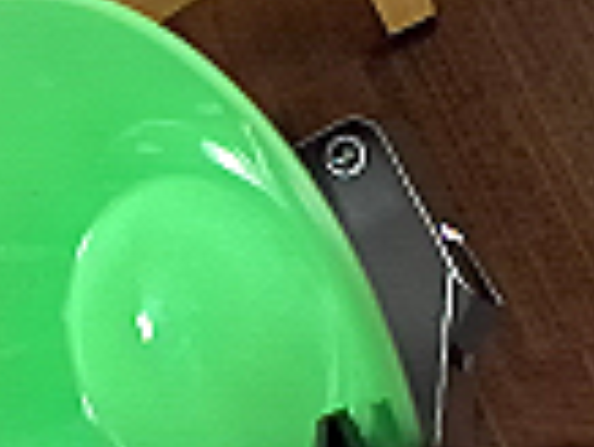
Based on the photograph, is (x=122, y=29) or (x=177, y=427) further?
(x=177, y=427)

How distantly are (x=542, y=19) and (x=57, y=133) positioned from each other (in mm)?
843

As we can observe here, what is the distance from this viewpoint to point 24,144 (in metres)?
0.169

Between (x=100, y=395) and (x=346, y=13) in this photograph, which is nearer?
(x=100, y=395)

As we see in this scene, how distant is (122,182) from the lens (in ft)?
0.576

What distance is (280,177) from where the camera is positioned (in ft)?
0.392

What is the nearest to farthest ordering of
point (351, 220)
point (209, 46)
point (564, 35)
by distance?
1. point (351, 220)
2. point (564, 35)
3. point (209, 46)

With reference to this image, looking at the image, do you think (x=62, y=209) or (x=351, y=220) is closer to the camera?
(x=62, y=209)

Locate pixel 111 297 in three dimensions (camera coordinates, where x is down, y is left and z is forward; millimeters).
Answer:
(27, 68, 181)

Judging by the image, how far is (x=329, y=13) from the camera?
3.057 feet

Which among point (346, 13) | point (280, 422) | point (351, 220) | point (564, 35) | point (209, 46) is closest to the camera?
point (280, 422)

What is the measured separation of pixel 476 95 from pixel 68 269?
2.613 feet

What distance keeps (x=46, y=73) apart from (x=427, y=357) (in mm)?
526

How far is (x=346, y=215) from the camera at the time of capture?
64.2 centimetres

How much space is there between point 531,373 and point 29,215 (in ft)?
2.809

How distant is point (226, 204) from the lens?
0.167m

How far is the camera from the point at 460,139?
853mm

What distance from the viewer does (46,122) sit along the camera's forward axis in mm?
167

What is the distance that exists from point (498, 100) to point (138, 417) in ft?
2.642

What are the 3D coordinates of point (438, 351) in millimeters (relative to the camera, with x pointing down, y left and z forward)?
(149, -164, 575)

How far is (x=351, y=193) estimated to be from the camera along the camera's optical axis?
0.637m

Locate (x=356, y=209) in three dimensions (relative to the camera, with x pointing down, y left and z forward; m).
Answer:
(-0.018, -0.076, 0.632)

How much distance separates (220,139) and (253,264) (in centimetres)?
4.2
